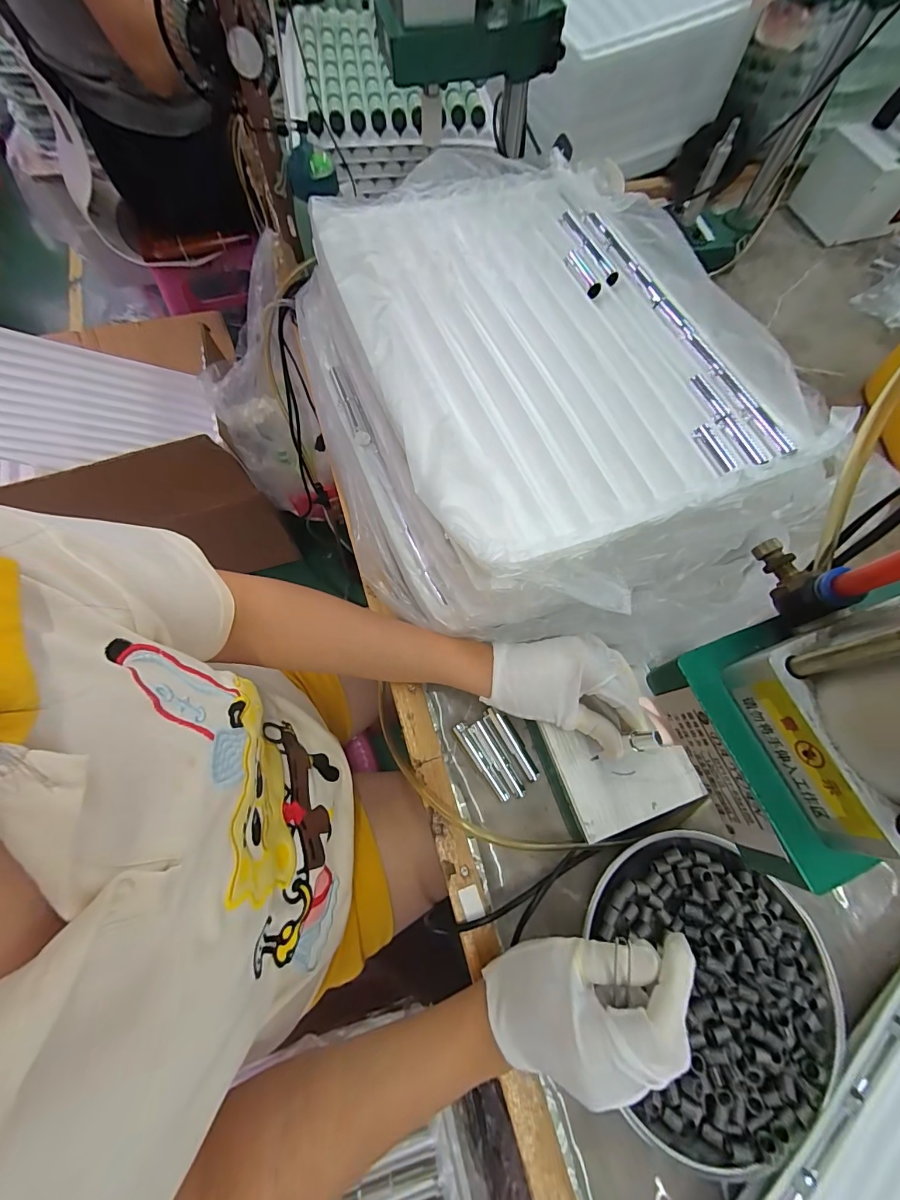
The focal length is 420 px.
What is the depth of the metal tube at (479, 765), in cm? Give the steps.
Endpoints: (457, 724), (505, 802)
Real span: about 8.8 cm
Apparent span = sqrt((505 - 457)^2 + (802 - 724)^2) = 92 px
Depth = focal length * real span / apparent span = 420 * 8.8 / 92 = 40.2 cm
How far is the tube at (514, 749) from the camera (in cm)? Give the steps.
Endpoints: (494, 709), (536, 781)
Real span: about 8.2 cm
Apparent span = sqrt((536 - 494)^2 + (781 - 709)^2) = 83 px
Depth = focal length * real span / apparent span = 420 * 8.2 / 83 = 41.5 cm
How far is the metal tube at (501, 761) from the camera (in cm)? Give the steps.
Endpoints: (479, 719), (521, 797)
Real span: about 8.5 cm
Apparent span = sqrt((521 - 479)^2 + (797 - 719)^2) = 89 px
Depth = focal length * real span / apparent span = 420 * 8.5 / 89 = 40.1 cm
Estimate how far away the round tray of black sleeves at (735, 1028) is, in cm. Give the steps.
Endpoints: (682, 830), (759, 1176)
Real span: about 28.1 cm
Apparent span = sqrt((759 - 682)^2 + (1176 - 830)^2) = 354 px
Depth = focal length * real span / apparent span = 420 * 28.1 / 354 = 33.3 cm
